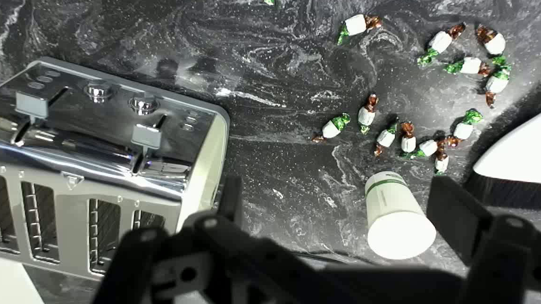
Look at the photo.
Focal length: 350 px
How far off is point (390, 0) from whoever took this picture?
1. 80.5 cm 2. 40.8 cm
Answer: 2
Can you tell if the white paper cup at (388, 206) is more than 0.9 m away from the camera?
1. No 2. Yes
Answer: 1
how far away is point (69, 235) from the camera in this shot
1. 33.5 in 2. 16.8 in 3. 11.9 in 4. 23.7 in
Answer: 2
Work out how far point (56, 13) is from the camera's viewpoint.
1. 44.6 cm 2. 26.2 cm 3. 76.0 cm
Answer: 1
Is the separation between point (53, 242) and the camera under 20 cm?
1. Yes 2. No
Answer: 2
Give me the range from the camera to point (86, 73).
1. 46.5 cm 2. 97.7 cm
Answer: 1
